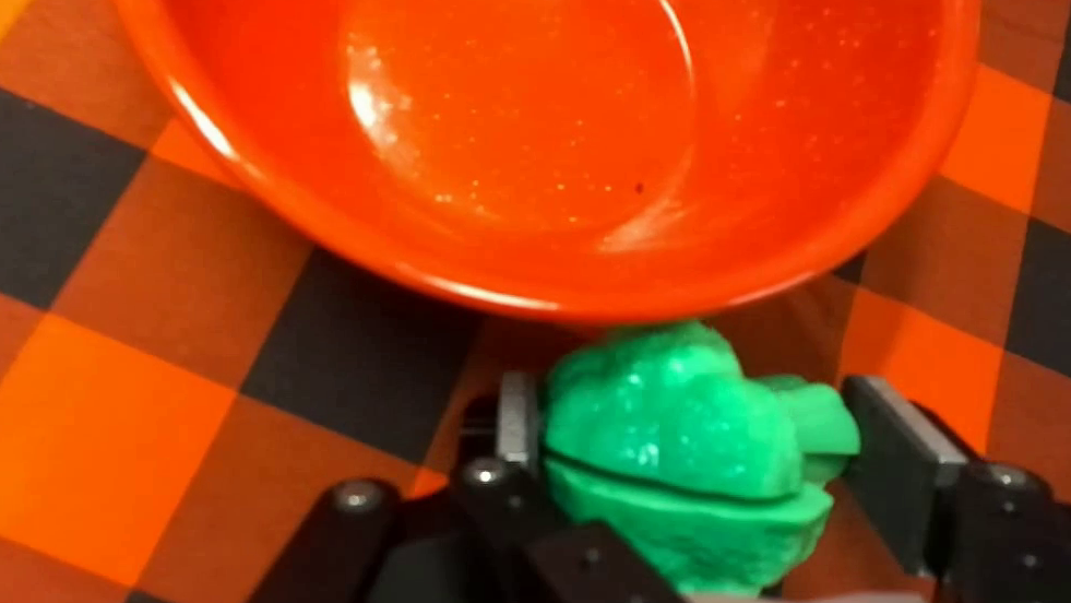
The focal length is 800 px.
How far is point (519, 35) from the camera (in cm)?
19.9
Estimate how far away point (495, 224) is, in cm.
18.2
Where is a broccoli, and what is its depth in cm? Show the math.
Position in the image: (680, 406)
Endpoints: (546, 385), (825, 524)
Apparent size = sqrt((825 - 546)^2 + (524 - 385)^2) = 312 px
True size: about 5.4 cm
Depth = focal length * true size / apparent size = 800 * 5.4 / 312 = 13.8 cm
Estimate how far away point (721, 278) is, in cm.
13.2
